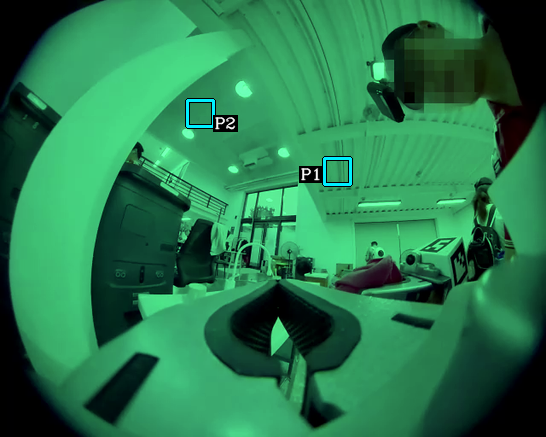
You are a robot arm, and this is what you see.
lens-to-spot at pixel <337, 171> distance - 2.56 m
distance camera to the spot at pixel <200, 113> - 3.30 m
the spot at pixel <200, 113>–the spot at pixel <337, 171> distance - 4.61 m
